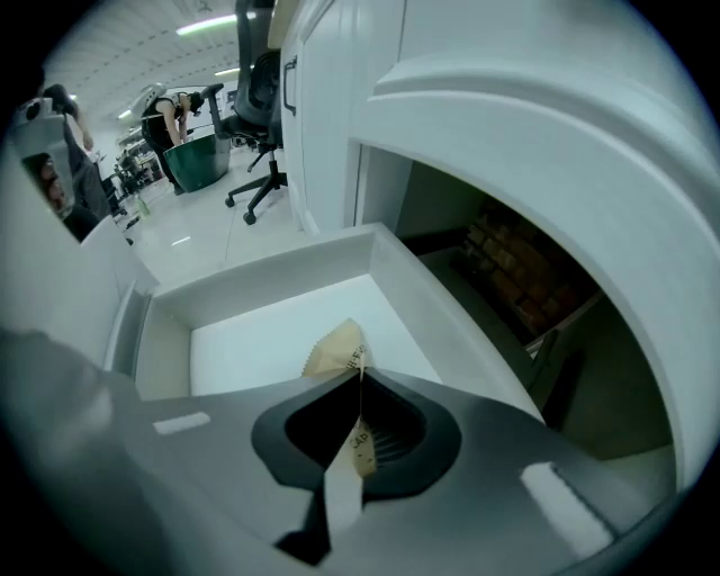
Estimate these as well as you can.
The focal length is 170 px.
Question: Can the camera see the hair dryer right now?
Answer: no

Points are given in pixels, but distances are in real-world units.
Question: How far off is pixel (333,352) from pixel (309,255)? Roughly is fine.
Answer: 9 cm

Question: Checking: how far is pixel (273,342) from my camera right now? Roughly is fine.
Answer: 14 cm

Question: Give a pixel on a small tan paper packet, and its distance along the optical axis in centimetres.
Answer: (339,350), 12 cm

